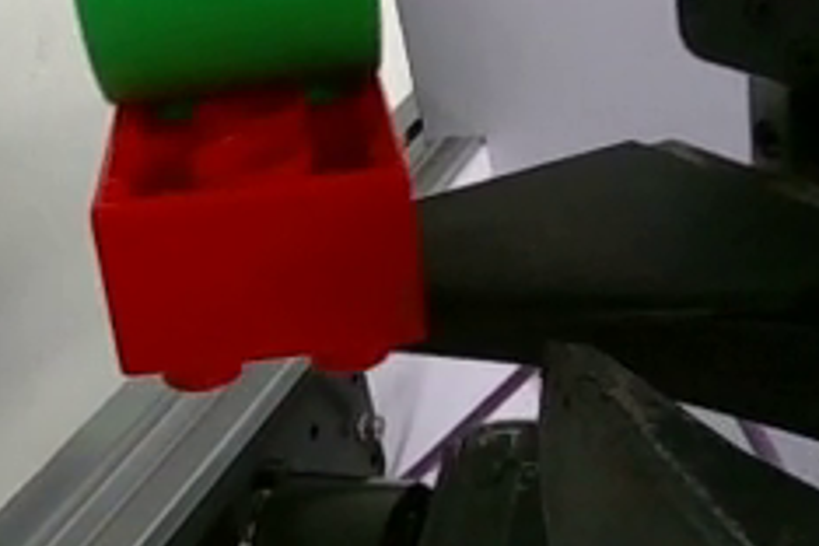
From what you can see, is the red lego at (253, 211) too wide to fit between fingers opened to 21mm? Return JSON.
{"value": true}
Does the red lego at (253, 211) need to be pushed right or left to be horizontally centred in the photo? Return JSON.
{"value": "right"}
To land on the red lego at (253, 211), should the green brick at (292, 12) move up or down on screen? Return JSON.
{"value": "down"}
